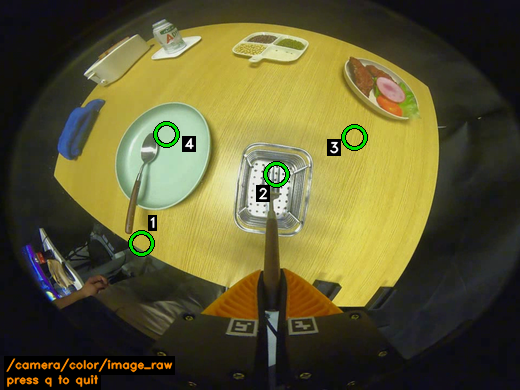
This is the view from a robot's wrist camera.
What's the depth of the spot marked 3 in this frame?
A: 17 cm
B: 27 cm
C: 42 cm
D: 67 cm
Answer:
B
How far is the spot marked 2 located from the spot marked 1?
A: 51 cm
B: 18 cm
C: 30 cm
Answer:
C
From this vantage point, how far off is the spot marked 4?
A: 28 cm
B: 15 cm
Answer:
A
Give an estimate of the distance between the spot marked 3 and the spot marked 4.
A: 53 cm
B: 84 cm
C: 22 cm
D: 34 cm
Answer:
D
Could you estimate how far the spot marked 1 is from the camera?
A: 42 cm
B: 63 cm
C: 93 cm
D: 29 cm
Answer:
D
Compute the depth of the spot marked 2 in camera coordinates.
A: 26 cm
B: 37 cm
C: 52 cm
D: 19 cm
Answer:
A
